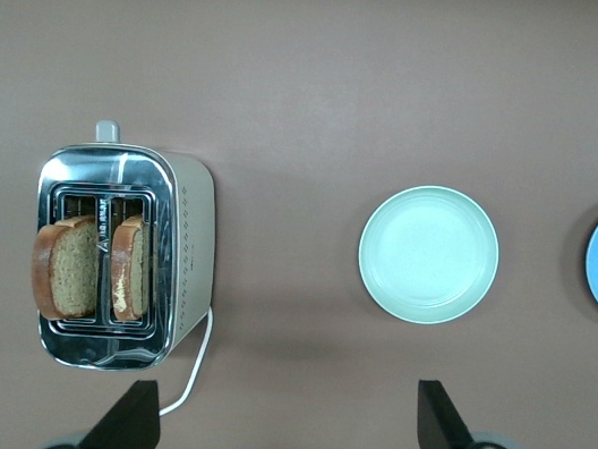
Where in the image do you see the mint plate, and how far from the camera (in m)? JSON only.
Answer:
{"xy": [427, 254], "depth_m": 0.633}

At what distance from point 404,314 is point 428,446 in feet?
1.711

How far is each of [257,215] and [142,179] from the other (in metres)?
0.210

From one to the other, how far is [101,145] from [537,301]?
0.620 meters

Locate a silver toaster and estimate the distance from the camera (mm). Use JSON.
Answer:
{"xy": [190, 252], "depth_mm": 531}

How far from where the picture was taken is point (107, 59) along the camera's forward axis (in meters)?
0.642

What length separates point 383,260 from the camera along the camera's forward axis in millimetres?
637

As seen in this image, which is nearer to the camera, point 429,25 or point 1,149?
point 429,25

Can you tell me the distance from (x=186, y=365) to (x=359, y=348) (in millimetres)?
265

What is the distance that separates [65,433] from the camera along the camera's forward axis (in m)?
0.702

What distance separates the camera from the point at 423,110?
0.620m

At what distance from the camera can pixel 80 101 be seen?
651 mm

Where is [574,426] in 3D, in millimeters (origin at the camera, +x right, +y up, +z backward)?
(421, -309, -649)

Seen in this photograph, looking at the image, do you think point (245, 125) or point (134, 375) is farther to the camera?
point (134, 375)

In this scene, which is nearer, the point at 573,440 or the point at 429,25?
the point at 429,25

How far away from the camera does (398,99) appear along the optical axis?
2.036ft

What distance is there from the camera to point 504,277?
634 millimetres

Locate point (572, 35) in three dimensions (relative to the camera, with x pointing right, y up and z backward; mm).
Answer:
(385, 266, -596)

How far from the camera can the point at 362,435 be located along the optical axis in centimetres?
67.2
